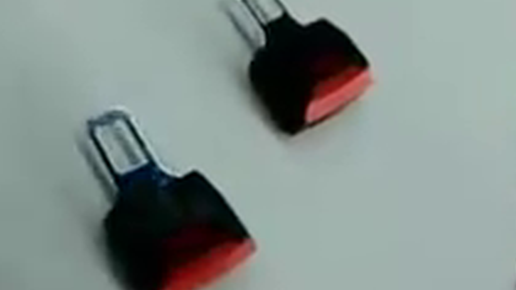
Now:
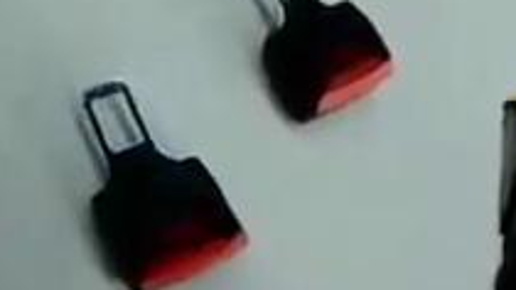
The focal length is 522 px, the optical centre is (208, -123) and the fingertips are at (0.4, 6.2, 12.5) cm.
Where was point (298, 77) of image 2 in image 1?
[284, 92]
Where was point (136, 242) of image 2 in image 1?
[149, 256]
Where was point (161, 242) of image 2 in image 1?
[172, 255]
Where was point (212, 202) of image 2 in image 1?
[218, 213]
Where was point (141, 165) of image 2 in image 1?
[146, 184]
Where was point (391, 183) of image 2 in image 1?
[387, 183]
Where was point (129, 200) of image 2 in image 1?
[137, 217]
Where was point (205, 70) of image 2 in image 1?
[195, 93]
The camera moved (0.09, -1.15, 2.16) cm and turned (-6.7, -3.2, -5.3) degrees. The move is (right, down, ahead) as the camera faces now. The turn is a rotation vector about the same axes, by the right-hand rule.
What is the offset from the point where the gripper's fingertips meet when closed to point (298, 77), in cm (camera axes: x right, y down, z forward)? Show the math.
Same point in image 1: (284, 92)
Lens distortion: large, but it mostly cancels out here
Without the rotation = (284, 92) rotated by (6.7, 3.2, 5.3) degrees = (293, 32)
Shift in y = 32 - 77 = -45 px
Pixels from centre = 32 - (-123) = 155 px
Depth = (focal length × move down - pixels from centre × move ahead) / shift = (522 × (-1.15) - 155 × 2.16) / (-45) = (-600.3 - 334.8) / (-45) = -935.1 / (-45) = 20.8 cm
Right of the camera ≈ 3.8 cm
Down from the camera ≈ 8.5 cm
From the fingertips = (right, down, depth) - fingertips = (3.8, 8.5, 20.8) - (0.4, 6.2, 12.5) = (3.4, 2.3, 8.3) cm
Between the fingers? no
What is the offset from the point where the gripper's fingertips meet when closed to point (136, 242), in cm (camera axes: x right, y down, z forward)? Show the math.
Same point in image 1: (149, 256)
Lens distortion: large, but it mostly cancels out here
Without the rotation = (149, 256) rotated by (6.7, 3.2, 5.3) degrees = (152, 163)
Shift in y = 163 - 242 = -79 px
Pixels from centre = 163 - (-123) = 286 px
Depth = (focal length × move down - pixels from centre × move ahead) / shift = (522 × (-1.15) - 286 × 2.16) / (-79) = (-600.3 - 617.76) / (-79) = -1218.06 / (-79) = 15.4 cm
Right of the camera ≈ -2.6 cm
Down from the camera ≈ 13.2 cm
From the fingertips = (right, down, depth) - fingertips = (-2.6, 13.2, 15.4) - (0.4, 6.2, 12.5) = (-3.0, 7.0, 2.9) cm
Between the fingers? no
